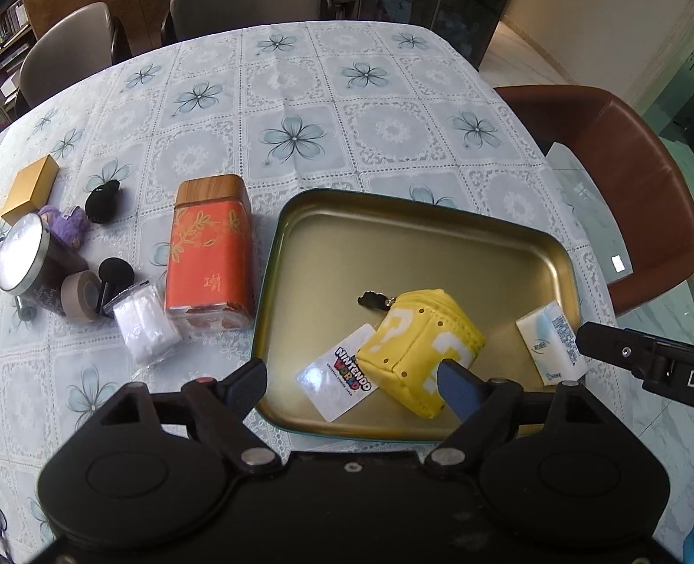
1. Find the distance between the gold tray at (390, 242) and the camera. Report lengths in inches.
It's roughly 12.0 in from the lens.
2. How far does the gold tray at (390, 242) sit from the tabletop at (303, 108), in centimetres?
It comes to 22.0 cm.
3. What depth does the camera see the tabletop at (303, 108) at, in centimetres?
36.8 cm.
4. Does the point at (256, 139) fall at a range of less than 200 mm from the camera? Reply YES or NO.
NO.
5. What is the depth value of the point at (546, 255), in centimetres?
Close to 31.9 cm.
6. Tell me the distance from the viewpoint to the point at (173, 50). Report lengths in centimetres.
Roughly 41.5 cm.
